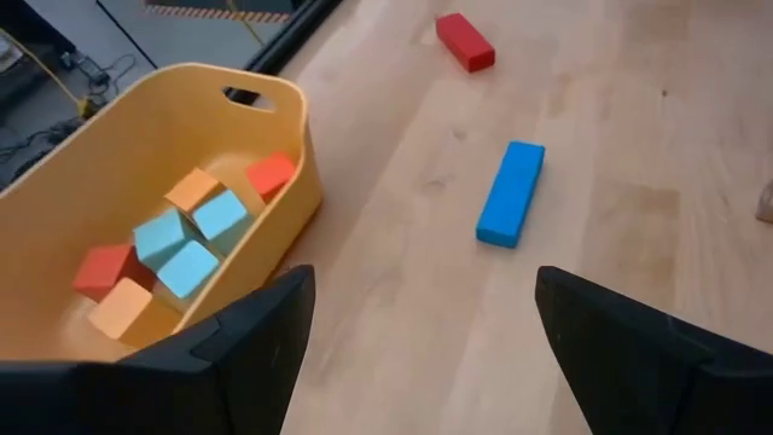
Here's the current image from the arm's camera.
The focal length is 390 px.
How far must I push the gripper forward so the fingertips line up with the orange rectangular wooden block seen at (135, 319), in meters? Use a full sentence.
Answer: The orange rectangular wooden block seen at (135, 319) lies ahead of the gripper tips, along the gripper axis, by 0.087 meters.
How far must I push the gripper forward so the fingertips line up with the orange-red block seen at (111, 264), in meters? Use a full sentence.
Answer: The orange-red block seen at (111, 264) lies ahead of the gripper tips, along the gripper axis, by 0.120 meters.
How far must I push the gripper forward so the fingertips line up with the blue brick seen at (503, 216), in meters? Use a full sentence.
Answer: The blue brick seen at (503, 216) lies ahead of the gripper tips, along the gripper axis, by 0.125 meters.
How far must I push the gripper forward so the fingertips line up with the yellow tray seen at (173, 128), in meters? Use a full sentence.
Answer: The yellow tray seen at (173, 128) lies ahead of the gripper tips, along the gripper axis, by 0.200 meters.
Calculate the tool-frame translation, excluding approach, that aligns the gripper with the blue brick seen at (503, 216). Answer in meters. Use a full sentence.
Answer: In the gripper's frame, pointing the fingers straight at the blue brick seen at (503, 216) calls for a shift of 0.057 meters right and 0.022 meters down.
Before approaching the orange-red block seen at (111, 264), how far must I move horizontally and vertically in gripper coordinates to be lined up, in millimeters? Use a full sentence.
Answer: The sideways and vertical offset from the gripper's axis to the orange-red block seen at (111, 264) is 183 millimeters left and 51 millimeters down.
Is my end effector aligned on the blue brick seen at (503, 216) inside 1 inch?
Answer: No
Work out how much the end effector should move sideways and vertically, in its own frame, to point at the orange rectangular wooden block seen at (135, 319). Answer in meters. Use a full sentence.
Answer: In gripper coordinates, pointing the fingers straight at the orange rectangular wooden block seen at (135, 319) calls for a shift of 0.151 meters left and 0.069 meters down.
